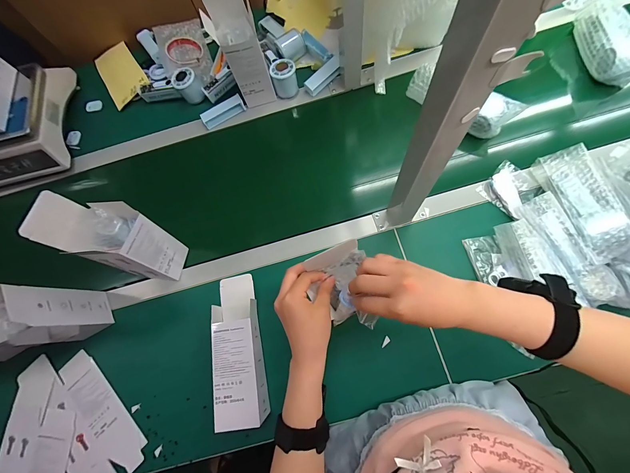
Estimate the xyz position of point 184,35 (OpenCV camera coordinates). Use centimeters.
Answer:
(-32.3, -49.7, 71.9)

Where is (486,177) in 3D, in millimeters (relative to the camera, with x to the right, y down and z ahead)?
(338, -116, 572)

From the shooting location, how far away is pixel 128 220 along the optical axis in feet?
1.57

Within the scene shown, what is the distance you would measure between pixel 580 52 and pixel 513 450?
0.79m

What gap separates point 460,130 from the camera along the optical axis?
0.957 feet

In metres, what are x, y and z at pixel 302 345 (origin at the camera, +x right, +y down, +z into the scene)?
(-0.014, 0.124, 0.330)

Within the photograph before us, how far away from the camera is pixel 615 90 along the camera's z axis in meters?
0.60

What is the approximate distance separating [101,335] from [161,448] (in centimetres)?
24.3

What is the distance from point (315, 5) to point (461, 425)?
2.888ft

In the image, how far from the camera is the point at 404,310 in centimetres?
27.5

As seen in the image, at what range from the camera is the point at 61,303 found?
0.49 meters

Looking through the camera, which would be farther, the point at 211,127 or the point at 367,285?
the point at 211,127

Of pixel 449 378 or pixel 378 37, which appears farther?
pixel 378 37

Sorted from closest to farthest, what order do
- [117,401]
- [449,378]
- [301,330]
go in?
[301,330], [449,378], [117,401]

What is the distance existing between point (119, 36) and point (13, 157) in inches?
15.69

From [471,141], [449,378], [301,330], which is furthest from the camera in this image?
[471,141]

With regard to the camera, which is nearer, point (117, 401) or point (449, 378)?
point (449, 378)

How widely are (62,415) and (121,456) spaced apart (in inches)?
5.59

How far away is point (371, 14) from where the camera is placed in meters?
0.56

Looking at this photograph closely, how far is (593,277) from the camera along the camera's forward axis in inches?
17.61

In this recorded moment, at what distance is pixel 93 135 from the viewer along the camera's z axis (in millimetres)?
722

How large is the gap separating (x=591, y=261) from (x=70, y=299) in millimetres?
863

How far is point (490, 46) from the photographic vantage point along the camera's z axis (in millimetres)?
197
